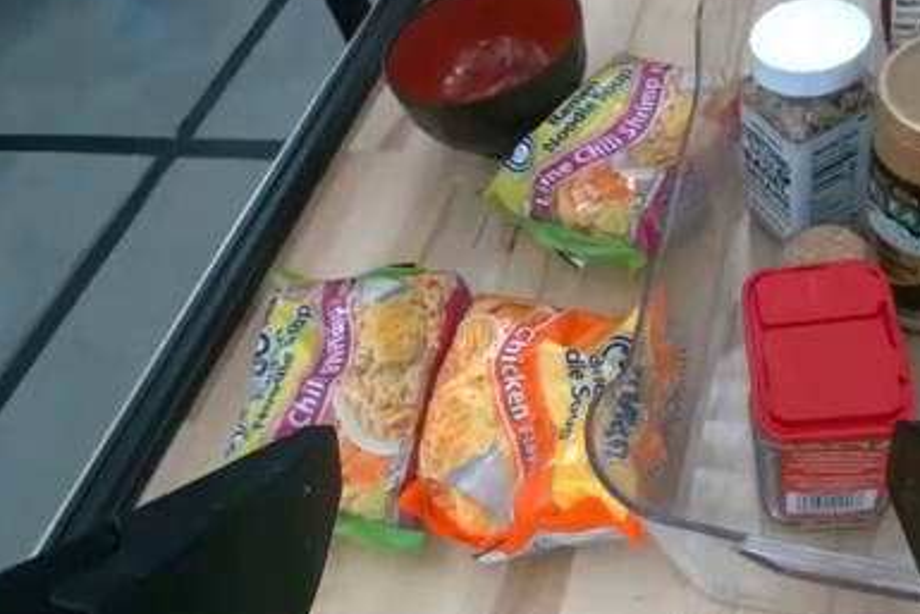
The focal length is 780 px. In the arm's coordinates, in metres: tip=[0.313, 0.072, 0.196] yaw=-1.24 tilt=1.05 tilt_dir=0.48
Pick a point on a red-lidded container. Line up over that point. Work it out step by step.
Red-lidded container: pixel (830, 376)
Where the gripper would land: below the picture
Offset right in the picture ~ 0.046 m
Offset up in the picture ~ 0.085 m
Picture right, in the arm's axes = (cos(yaw), sin(yaw)) = (cos(-1.24), sin(-1.24)) = (0.325, -0.946)
Picture up, in the arm's axes = (-sin(yaw), cos(yaw)) = (0.946, 0.325)
Move = offset right * picture right + offset up * picture up = 0.046 * (0.325, -0.946) + 0.085 * (0.946, 0.325) = (0.095, -0.016) m
New position = tip + move = (0.313, 0.072) + (0.095, -0.016) = (0.408, 0.056) m
Length of the move = sqrt(0.095**2 + (-0.016)**2) = 0.096 m
Lined up before moving (within 0.02 m)? 0.096 >= 0.02, so no
